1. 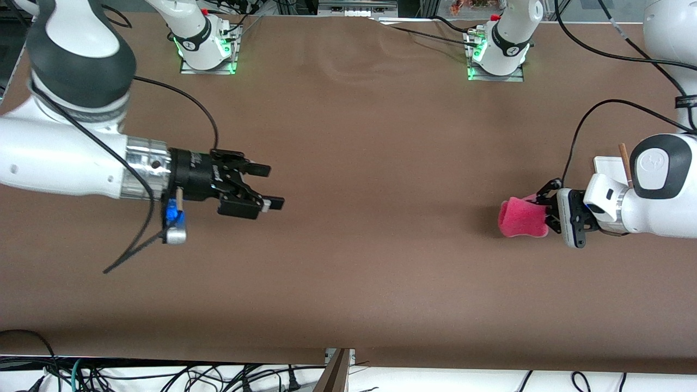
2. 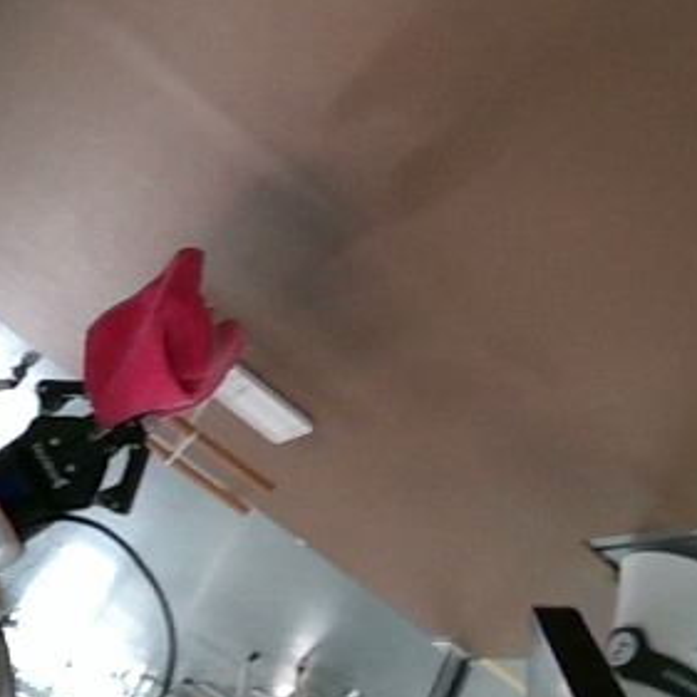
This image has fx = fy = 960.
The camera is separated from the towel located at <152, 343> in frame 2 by 724 mm.
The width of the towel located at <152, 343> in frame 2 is 120 mm.
